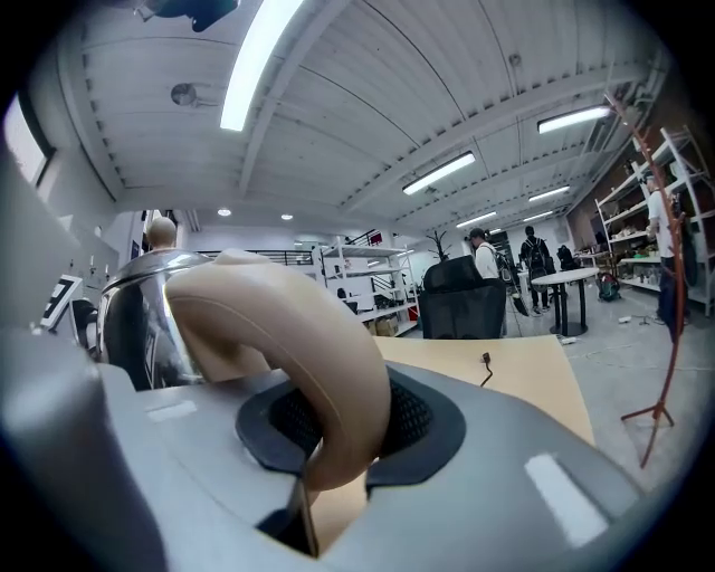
### Depth order question: does pixel <411, 231> come after the beige handle at <294, 334> going away from the camera? Return a boolean.
True

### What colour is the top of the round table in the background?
white

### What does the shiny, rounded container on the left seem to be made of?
metal

### how far away is the beige handle at <294, 334> from pixel <394, 203>
Reply in plain English.
distance from pixel <394, 203> to the beige handle at <294, 334> is roughly 2.86 meters

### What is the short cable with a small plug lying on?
the wooden-looking tabletop

